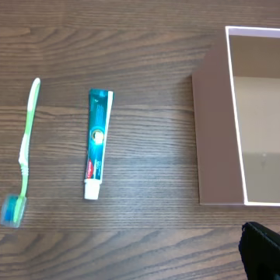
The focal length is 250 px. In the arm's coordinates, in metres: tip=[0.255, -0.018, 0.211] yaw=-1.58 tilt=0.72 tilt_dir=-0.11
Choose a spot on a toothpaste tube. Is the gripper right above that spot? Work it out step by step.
Toothpaste tube: pixel (98, 143)
Where the gripper would land: (101, 215)
Gap right in the picture ≈ -0.007 m
Gap up in the picture ≈ 0.085 m
Picture right, in the arm's axes = (cos(yaw), sin(yaw)) = (cos(-1.58), sin(-1.58)) = (-0.009, -1.000)
Picture up, in the arm's axes = (-sin(yaw), cos(yaw)) = (1.000, -0.009)
Move = gap right × picture right + gap up × picture up = -0.007 × (-0.009, -1.000) + 0.085 × (1.000, -0.009) = (0.085, 0.006) m
New position = tip + move = (0.255, -0.018) + (0.085, 0.006) = (0.340, -0.012) m
Length of the move = √(0.085² + 0.006²) = 0.085 m
Lined up (within 0.02 m)? 0.085 ≥ 0.02, so no
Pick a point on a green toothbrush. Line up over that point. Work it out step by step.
Green toothbrush: pixel (26, 148)
Where the gripper would land: (101, 215)
Gap right in the picture ≈ -0.096 m
Gap up in the picture ≈ 0.080 m
Picture right, in the arm's axes = (cos(yaw), sin(yaw)) = (cos(-1.58), sin(-1.58)) = (-0.009, -1.000)
Picture up, in the arm's axes = (-sin(yaw), cos(yaw)) = (1.000, -0.009)
Move = gap right × picture right + gap up × picture up = -0.096 × (-0.009, -1.000) + 0.080 × (1.000, -0.009) = (0.081, 0.095) m
New position = tip + move = (0.255, -0.018) + (0.081, 0.095) = (0.336, 0.077) m
Length of the move = √(0.081² + 0.095²) = 0.125 m
Lined up to begin with (within 0.02 m)? 0.125 ≥ 0.02, so no
